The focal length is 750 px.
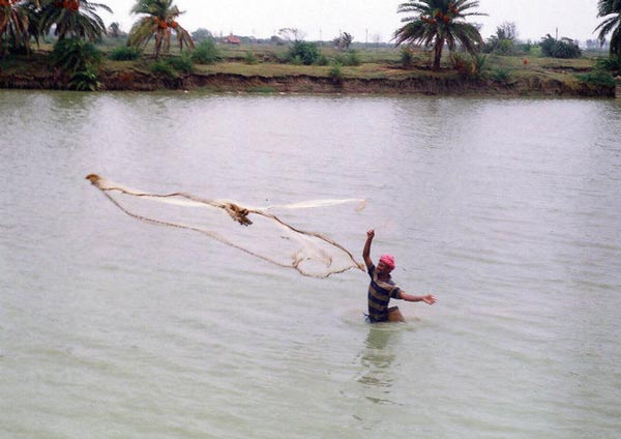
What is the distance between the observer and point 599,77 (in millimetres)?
41406

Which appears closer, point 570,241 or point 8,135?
point 570,241

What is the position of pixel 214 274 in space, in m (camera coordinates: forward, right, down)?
(10.20, -1.30, 0.75)

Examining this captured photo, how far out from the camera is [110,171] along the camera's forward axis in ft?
55.1

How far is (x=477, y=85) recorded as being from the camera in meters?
41.3

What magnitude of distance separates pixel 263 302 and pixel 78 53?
1077 inches

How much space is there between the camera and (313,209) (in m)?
14.1

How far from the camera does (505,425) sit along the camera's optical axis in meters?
6.50

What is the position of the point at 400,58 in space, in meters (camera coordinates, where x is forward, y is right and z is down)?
(46.06, 5.48, -9.86)

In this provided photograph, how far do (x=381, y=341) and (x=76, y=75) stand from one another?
94.6 feet

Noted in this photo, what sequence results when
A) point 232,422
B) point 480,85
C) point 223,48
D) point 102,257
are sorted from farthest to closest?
point 223,48 > point 480,85 > point 102,257 > point 232,422

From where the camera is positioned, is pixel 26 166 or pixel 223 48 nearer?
pixel 26 166

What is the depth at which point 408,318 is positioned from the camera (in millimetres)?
8930

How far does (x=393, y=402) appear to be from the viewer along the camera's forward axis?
6.86 metres

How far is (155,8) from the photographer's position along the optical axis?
35781 millimetres

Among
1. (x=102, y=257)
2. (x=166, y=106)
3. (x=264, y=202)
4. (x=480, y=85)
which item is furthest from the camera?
(x=480, y=85)

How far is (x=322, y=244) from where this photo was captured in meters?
10.4

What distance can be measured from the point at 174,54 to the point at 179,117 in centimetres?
1686

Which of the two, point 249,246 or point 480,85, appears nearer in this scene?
point 249,246

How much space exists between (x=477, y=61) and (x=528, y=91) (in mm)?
3274

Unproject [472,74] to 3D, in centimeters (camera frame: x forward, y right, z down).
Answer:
(4088, 881, -790)

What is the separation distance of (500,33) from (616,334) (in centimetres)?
5899

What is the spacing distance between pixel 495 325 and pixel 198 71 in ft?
99.4
